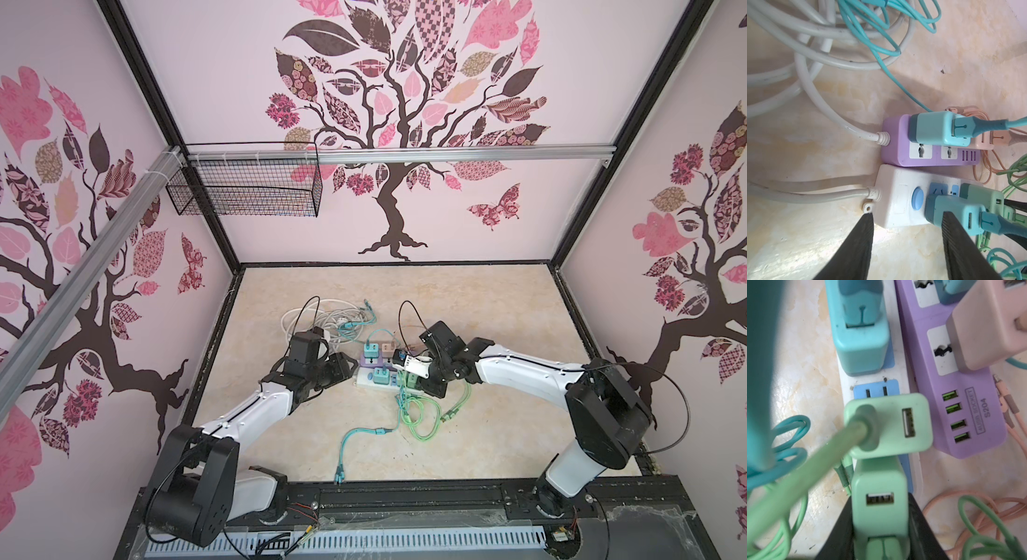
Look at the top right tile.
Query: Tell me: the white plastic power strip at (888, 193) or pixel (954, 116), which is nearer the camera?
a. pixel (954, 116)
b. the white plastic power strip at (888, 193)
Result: a.
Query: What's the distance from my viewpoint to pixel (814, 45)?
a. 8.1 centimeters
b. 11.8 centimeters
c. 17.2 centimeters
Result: b.
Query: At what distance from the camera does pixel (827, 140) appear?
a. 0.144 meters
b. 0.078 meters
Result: a.
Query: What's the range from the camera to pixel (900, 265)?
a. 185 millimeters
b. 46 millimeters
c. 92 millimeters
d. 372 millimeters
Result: a.
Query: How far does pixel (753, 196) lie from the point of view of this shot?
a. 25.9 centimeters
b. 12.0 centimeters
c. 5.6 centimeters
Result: b.
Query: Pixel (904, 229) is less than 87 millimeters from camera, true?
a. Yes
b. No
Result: b.
